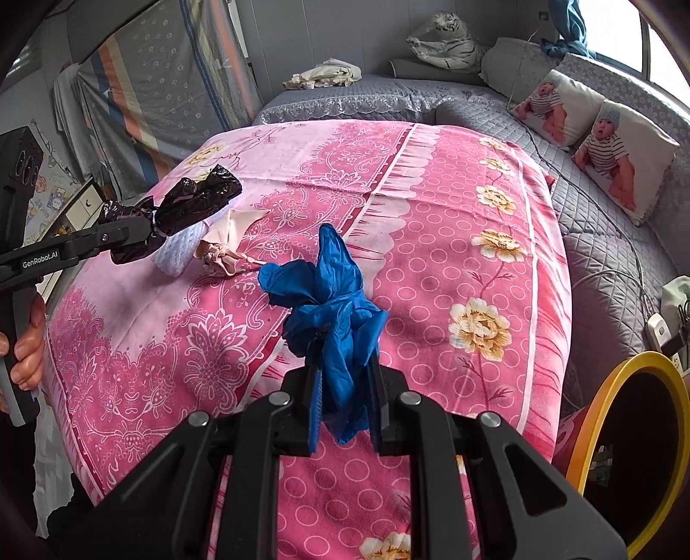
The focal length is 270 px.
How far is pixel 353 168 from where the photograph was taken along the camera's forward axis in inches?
13.13

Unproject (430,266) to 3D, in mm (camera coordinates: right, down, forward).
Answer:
(71, -11, 214)

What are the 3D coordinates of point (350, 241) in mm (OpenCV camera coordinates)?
(5, -36, 247)

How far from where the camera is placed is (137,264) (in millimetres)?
285

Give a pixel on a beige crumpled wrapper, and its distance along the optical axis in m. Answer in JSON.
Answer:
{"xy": [229, 246], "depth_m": 0.258}

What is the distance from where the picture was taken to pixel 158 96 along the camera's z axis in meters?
1.245

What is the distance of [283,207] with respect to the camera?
29.6 centimetres

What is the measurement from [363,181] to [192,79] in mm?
1906

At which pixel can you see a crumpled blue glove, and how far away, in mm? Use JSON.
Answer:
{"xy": [330, 302], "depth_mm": 116}

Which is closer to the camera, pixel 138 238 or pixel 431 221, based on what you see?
pixel 138 238

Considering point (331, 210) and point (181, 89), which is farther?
point (181, 89)

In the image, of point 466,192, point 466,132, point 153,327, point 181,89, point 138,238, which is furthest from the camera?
point 181,89

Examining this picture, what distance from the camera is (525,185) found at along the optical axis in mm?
288

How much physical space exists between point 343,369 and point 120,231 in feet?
0.556

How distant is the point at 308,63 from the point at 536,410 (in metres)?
2.389

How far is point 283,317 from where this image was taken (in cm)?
20.9

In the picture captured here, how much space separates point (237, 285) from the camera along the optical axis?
240 mm

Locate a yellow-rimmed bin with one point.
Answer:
(634, 448)

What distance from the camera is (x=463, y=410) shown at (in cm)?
13.7

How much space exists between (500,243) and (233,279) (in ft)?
0.843
